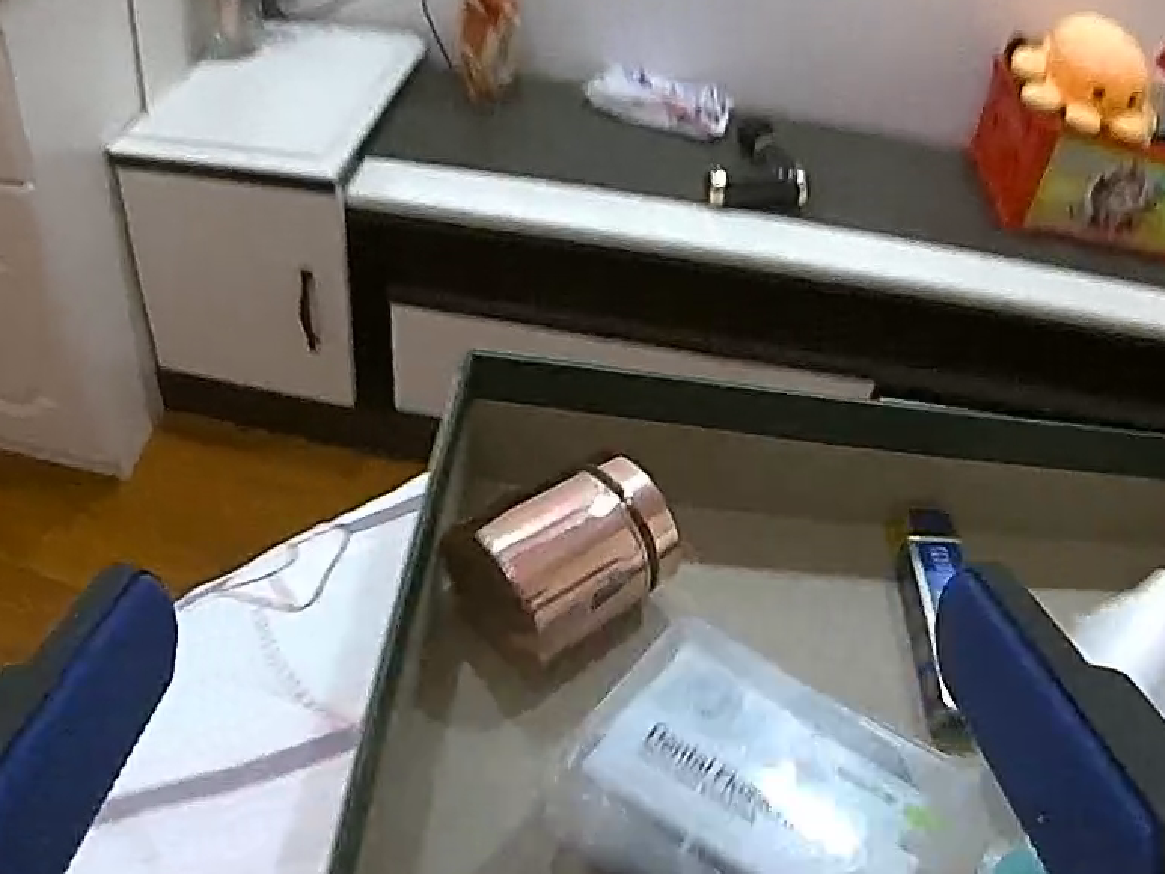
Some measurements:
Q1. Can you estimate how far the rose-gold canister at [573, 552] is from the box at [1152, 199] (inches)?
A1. 44.9 in

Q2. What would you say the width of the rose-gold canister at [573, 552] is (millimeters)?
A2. 41 mm

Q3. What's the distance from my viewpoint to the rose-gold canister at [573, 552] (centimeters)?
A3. 23.6 cm

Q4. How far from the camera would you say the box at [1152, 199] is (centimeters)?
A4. 103.3 cm

